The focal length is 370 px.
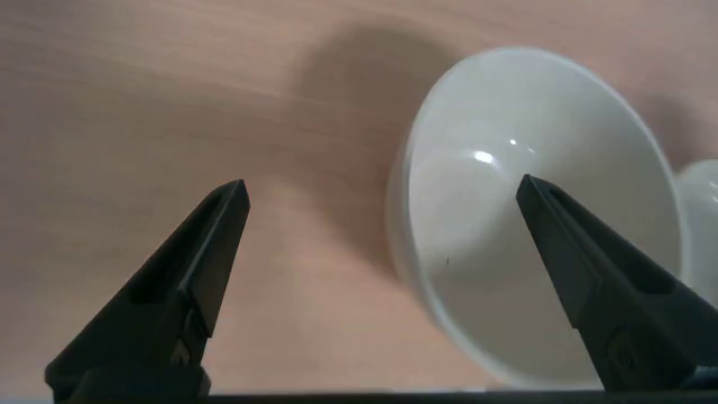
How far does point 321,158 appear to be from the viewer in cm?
17.7

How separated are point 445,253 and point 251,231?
0.094 m

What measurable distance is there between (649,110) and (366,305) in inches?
10.91

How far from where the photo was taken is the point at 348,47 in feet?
0.652

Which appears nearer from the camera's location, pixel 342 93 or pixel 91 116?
pixel 91 116

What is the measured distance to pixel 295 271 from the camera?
0.160m

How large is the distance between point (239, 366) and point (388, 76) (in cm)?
16.0

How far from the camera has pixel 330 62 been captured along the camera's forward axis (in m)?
0.193

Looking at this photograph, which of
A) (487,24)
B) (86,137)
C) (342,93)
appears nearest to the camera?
(86,137)

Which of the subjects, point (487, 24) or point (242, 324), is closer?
point (242, 324)

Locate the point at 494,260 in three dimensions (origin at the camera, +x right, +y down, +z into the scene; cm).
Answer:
(7.0, 2.8, 18.6)

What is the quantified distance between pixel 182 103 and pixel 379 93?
0.098 m

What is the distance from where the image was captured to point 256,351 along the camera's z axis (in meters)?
0.146

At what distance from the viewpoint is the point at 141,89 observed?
157mm

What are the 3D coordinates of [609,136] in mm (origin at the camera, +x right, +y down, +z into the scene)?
(114, -31, 163)

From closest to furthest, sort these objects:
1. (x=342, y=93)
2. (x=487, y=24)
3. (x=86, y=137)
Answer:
(x=86, y=137)
(x=342, y=93)
(x=487, y=24)

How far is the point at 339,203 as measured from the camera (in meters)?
0.175

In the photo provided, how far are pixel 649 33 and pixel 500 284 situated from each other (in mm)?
290

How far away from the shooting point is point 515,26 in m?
0.251

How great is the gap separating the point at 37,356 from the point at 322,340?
0.328 ft

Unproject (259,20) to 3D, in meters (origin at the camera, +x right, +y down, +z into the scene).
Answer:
(-0.050, -0.094, 0.185)

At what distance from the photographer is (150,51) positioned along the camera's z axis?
0.532ft

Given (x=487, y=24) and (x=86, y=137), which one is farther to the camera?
(x=487, y=24)
